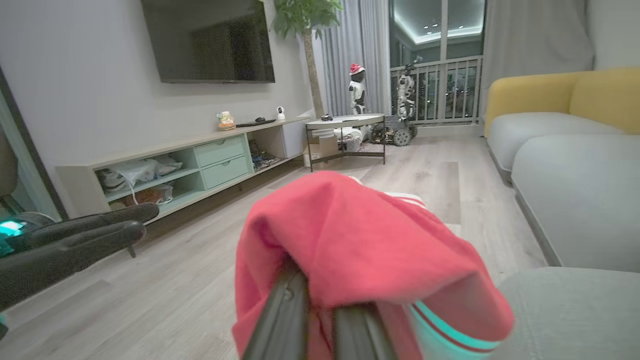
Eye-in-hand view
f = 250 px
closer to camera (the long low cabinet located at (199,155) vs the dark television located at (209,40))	The long low cabinet
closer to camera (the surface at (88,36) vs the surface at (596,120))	The surface at (88,36)
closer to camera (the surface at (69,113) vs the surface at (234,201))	The surface at (69,113)
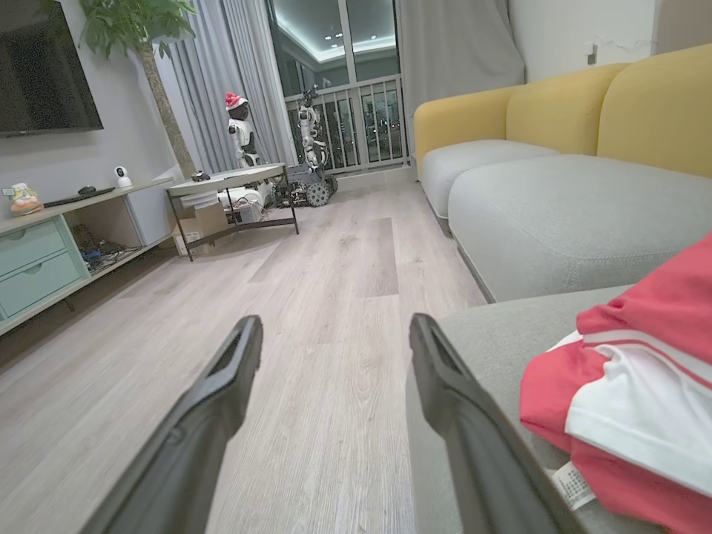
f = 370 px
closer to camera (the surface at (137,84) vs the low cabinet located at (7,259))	The low cabinet located at (7,259)
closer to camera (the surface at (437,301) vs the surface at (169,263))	The surface at (437,301)
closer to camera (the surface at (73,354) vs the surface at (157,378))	The surface at (157,378)
